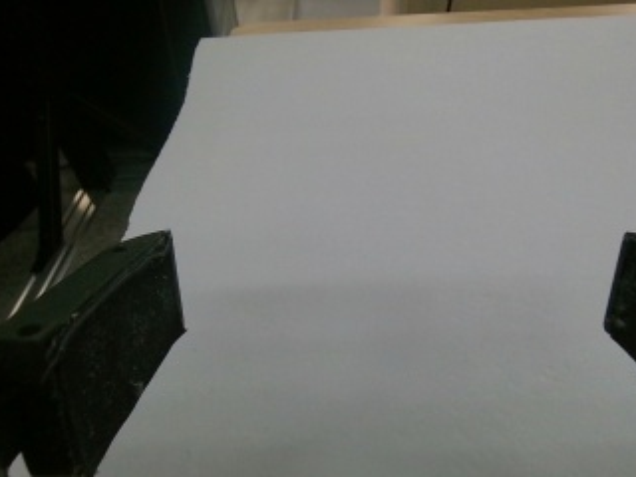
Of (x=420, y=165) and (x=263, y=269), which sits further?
(x=420, y=165)

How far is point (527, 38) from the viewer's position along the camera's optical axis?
329 millimetres

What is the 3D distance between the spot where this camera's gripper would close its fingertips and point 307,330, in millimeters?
59

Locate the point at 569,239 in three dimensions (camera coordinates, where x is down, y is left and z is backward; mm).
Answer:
(0, -106, -174)

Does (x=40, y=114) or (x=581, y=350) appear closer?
(x=581, y=350)

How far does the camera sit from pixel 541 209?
18.9 centimetres

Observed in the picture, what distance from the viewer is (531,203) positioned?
7.57 inches

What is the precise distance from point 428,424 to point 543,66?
0.888ft

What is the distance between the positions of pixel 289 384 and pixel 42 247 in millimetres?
1314

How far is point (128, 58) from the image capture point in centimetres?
126.4

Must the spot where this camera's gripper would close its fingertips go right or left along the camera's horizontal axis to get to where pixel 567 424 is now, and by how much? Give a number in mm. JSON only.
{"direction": "right", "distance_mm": 56}

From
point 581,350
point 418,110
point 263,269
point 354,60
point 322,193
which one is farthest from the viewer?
point 354,60

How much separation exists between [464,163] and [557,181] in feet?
0.147

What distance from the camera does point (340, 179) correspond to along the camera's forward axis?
216mm

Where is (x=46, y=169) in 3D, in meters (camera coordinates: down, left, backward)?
(-0.177, 0.698, -1.158)

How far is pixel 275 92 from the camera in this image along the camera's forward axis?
0.283 m

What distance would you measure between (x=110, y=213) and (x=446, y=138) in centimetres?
135.7

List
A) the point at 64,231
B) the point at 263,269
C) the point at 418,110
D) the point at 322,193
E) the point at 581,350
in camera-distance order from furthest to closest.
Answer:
the point at 64,231 > the point at 418,110 > the point at 322,193 > the point at 263,269 > the point at 581,350

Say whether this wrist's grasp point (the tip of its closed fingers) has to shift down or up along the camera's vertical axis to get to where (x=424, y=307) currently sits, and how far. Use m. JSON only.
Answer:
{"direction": "down", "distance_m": 0.023}

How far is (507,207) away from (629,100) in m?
0.139

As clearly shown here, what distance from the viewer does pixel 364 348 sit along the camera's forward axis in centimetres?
14.9

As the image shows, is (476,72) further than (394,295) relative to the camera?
Yes

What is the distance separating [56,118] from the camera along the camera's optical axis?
3.830 feet

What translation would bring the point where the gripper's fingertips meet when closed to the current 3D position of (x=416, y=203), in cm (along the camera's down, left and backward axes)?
(-1.8, -2.9, -8.9)

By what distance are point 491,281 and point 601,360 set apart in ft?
0.147

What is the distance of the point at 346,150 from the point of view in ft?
0.756

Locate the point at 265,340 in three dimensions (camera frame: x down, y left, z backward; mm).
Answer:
(36, 18, -155)
